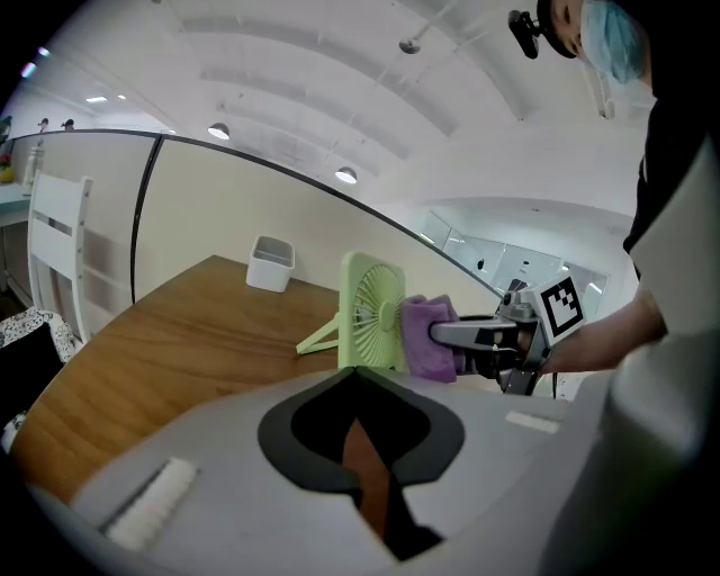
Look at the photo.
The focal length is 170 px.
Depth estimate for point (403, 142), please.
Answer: Looks like 310.8 centimetres.
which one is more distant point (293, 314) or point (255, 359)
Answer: Point (293, 314) is more distant.
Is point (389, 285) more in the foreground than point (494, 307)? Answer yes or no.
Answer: Yes.
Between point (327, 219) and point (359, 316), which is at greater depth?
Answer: I think point (327, 219).
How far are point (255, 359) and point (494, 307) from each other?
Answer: Around 137.0 centimetres.
